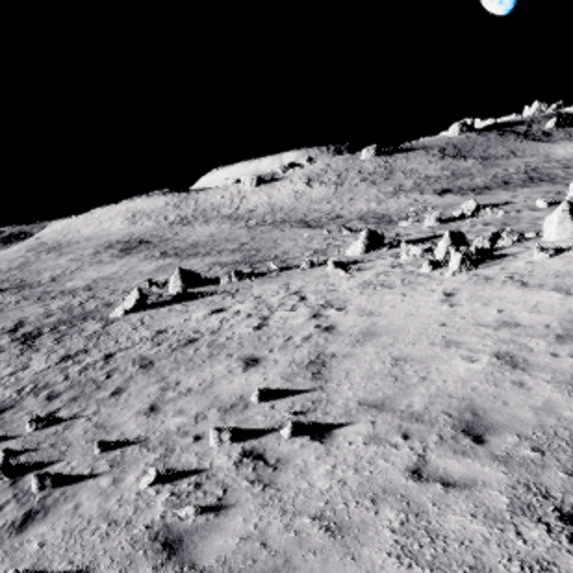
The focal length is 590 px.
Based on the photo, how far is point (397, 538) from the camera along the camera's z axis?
571cm

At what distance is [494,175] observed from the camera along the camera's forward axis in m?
84.0

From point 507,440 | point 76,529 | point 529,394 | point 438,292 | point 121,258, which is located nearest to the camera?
point 76,529

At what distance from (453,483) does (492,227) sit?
30.3m

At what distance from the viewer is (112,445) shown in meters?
9.59

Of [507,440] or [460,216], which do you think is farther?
[460,216]

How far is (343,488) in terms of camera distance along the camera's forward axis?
6.81 m

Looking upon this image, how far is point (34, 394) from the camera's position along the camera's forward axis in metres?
14.6

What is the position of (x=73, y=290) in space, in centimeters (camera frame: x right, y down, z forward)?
(-1602, 36, 4244)

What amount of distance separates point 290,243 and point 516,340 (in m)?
38.8

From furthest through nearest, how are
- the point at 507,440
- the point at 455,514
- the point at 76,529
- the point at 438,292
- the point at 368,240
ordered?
the point at 368,240 > the point at 438,292 > the point at 507,440 > the point at 76,529 > the point at 455,514

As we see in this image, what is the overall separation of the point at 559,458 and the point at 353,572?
2783 millimetres

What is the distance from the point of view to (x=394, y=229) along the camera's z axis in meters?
46.5

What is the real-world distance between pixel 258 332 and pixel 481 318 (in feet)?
20.0

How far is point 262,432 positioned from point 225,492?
1830mm

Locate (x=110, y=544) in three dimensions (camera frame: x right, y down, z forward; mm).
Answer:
(-2029, 2978, 6367)

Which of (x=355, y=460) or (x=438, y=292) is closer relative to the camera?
(x=355, y=460)

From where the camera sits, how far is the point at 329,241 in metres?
45.9

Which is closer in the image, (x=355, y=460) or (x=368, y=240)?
(x=355, y=460)

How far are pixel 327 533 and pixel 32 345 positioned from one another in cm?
2009

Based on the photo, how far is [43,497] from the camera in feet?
26.0

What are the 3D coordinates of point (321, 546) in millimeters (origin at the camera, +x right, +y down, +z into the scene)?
(320, 2567, 5753)

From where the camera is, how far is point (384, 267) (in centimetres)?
2507
